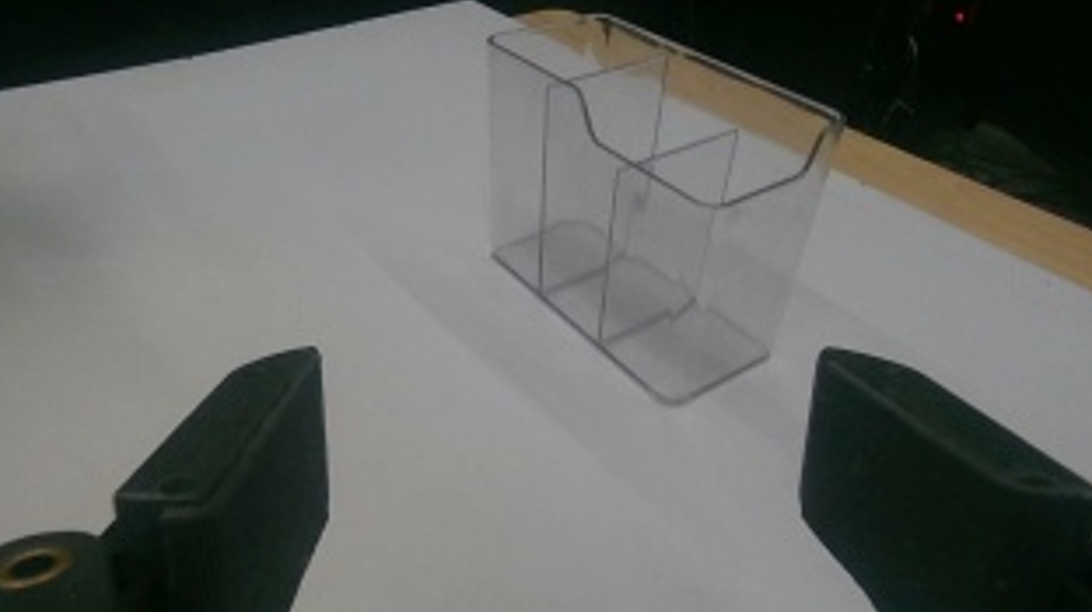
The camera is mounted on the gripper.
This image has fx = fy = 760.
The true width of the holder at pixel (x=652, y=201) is 0.132m.
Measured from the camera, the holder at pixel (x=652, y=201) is 0.251m away.
